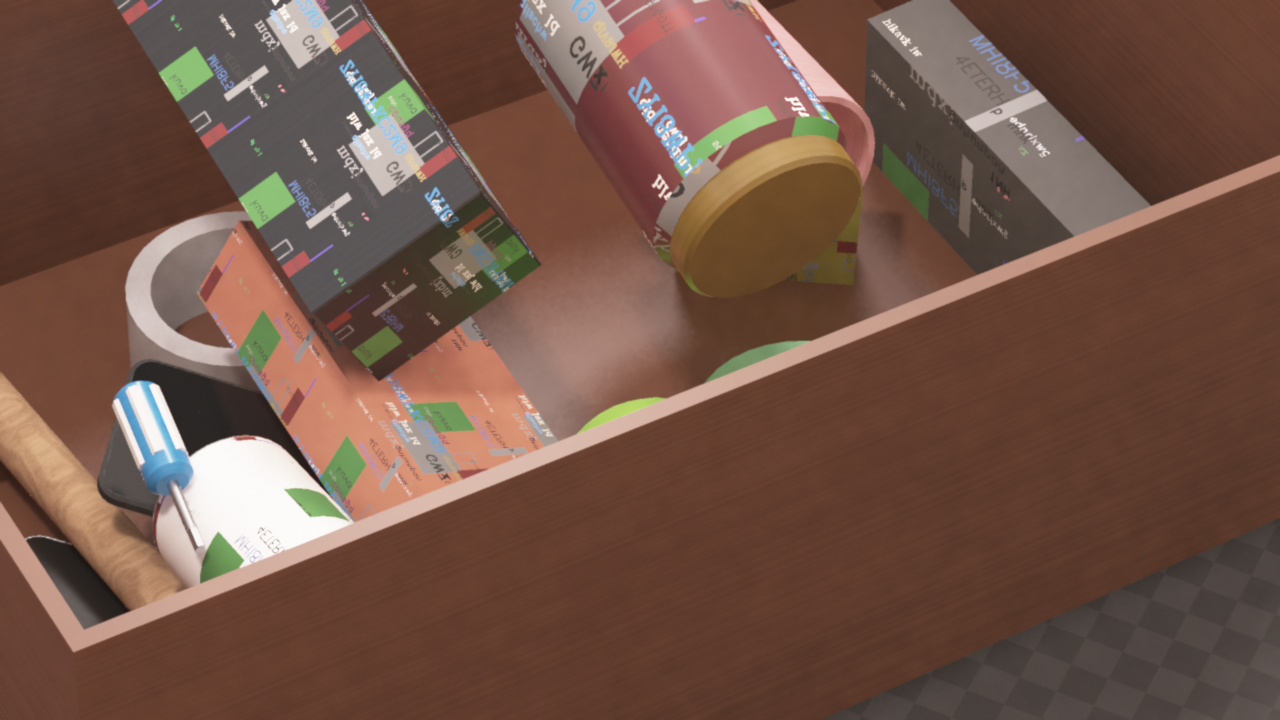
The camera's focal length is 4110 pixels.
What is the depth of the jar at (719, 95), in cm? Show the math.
Physical span ~ 8.7 cm
Edges: (603, 173), (785, 52)
Span in the image = sqrt((785 - 603)**2 + (173 - 52)**2) = 219 px
Depth = focal length * physical span / span in the image = 4110 * 8.7 / 219 = 163.3 cm
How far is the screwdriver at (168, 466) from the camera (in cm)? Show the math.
Physical span ~ 2.0 cm
Edges: (142, 477), (188, 458)
Span in the image = sqrt((188 - 142)**2 + (477 - 458)**2) = 50 px
Depth = focal length * physical span / span in the image = 4110 * 2.0 / 50 = 164.4 cm
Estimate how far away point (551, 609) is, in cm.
154.5
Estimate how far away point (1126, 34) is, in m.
1.822
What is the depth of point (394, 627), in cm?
150.1
